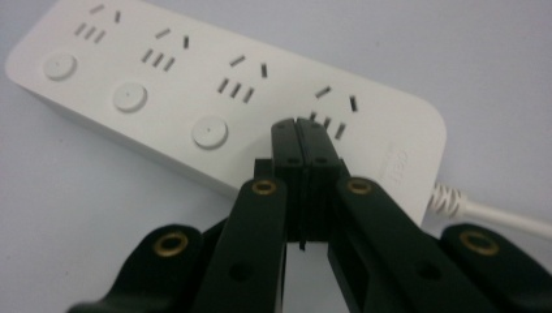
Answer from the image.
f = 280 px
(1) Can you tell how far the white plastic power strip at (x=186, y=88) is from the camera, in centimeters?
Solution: 12.6 cm
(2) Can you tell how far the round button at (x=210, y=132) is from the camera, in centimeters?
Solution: 11.6 cm
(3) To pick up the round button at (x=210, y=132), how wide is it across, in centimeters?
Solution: 1.4 cm
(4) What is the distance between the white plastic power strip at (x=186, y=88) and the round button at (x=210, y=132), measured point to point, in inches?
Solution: 1.0 in
